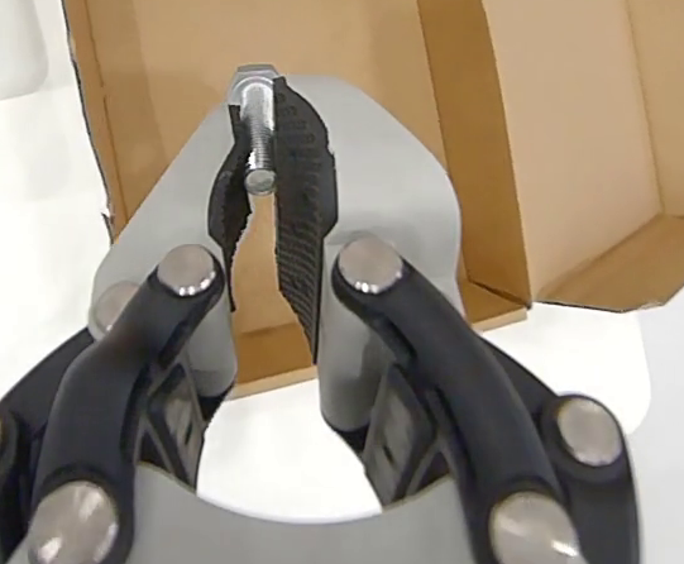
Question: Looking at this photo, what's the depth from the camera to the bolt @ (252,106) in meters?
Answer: Approximately 0.12 meters

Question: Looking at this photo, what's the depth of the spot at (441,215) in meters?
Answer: Approximately 0.10 meters

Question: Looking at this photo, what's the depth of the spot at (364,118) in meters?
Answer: Approximately 0.11 meters

